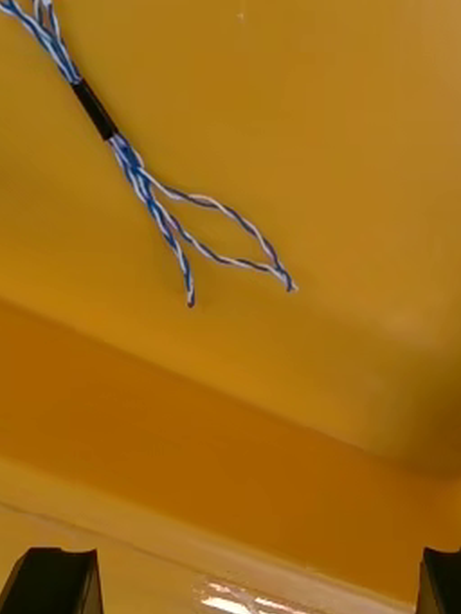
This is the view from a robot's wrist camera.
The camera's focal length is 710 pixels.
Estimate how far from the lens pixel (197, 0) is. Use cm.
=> approximately 20.2 cm
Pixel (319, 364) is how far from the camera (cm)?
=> approximately 26.7 cm
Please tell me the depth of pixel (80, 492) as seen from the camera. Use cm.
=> approximately 21.1 cm
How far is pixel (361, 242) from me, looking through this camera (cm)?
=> approximately 24.2 cm
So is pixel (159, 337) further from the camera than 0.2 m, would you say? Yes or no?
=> yes
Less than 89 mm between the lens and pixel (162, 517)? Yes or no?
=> no
